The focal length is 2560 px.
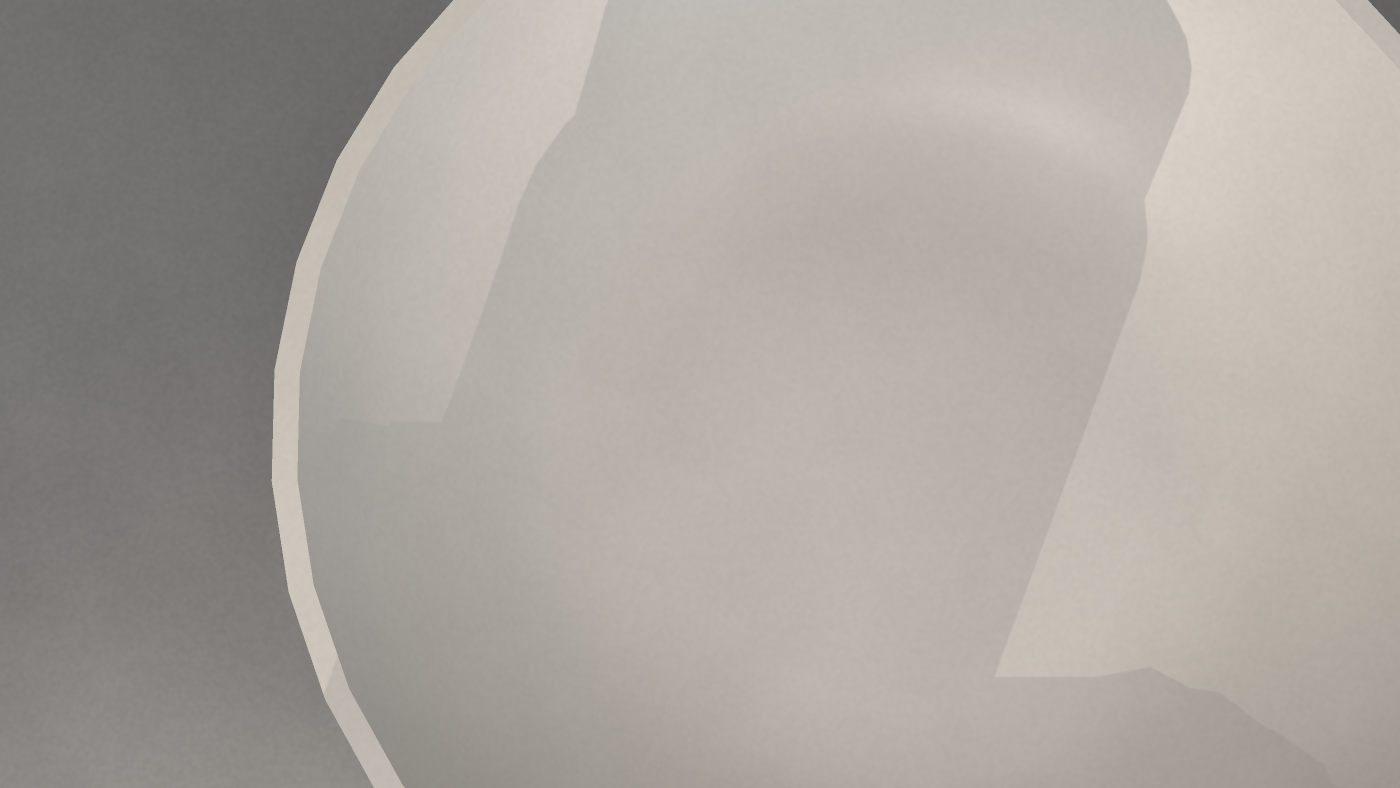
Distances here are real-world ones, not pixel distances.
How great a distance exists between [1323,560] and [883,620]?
0.06 metres

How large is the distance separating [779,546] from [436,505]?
0.04 metres

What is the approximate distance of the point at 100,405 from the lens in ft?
1.08

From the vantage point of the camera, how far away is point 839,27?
0.33m

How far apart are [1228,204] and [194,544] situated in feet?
0.46

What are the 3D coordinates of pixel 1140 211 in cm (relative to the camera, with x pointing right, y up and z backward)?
(5.7, 2.3, -32.8)

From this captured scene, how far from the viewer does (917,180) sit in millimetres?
330

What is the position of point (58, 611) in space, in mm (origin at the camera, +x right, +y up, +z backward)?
(-82, -28, -325)

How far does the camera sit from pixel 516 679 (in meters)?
0.31

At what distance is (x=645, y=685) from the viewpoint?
0.32 metres

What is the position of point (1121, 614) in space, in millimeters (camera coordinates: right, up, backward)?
(53, -28, -321)

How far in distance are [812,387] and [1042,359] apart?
0.097 ft

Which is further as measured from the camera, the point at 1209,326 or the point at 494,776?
the point at 1209,326

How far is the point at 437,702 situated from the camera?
304 mm

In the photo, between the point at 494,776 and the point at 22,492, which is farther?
the point at 22,492

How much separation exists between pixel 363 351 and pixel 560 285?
29mm

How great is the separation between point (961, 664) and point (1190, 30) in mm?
84

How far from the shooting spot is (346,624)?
298mm

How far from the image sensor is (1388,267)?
0.32m

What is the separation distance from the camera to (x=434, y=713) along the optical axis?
30.3 cm
